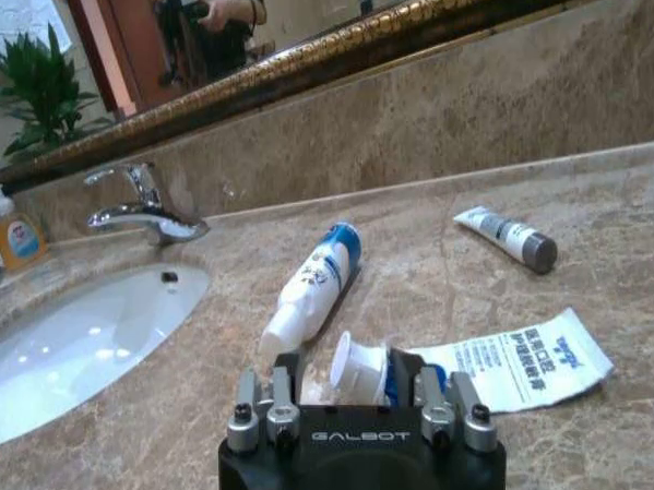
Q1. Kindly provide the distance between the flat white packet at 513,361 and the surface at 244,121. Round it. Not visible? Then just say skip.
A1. They're about 51 cm apart.

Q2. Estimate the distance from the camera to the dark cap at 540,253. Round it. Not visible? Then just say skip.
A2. 27 cm, roughly.

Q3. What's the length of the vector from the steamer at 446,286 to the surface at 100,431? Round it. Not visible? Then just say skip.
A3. skip

